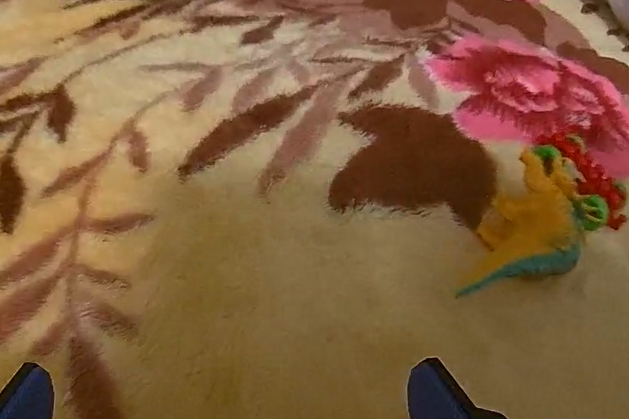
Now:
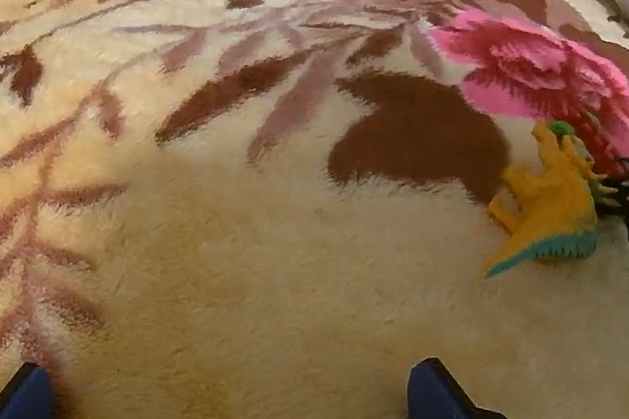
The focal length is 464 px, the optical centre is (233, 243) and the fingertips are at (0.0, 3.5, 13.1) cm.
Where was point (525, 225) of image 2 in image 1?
[505, 245]
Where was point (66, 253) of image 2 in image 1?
[104, 274]
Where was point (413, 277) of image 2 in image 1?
[403, 291]
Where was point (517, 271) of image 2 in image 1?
[498, 286]
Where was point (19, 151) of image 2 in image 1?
[58, 183]
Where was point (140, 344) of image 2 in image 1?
[168, 348]
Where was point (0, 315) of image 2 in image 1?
[49, 325]
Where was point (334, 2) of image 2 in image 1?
[339, 35]
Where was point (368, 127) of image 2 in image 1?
[365, 157]
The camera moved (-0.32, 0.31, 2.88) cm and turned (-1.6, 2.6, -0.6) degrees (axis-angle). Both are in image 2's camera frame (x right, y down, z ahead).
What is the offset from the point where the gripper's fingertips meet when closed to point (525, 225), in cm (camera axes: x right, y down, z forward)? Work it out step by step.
Same point in image 1: (505, 245)
Lens distortion: too large to triangulate
Depth by eye ≈ 14.6 cm
Right of the camera ≈ 10.7 cm
Down from the camera ≈ -0.7 cm
From the fingertips = (right, down, depth) - fingertips = (10.7, -0.7, 14.6) - (0.0, 3.5, 13.1) = (10.7, -4.2, 1.5) cm
Between the fingers? no
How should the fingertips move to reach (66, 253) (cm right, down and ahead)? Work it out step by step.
Same point in image 1: (104, 274)
Lens distortion: too large to triangulate
Depth by eye ≈ 15.1 cm
Right of the camera ≈ -5.7 cm
Down from the camera ≈ 0.3 cm
From the fingertips = (right, down, depth) - fingertips = (-5.7, 0.3, 15.1) - (0.0, 3.5, 13.1) = (-5.7, -3.2, 2.0) cm
Between the fingers? no
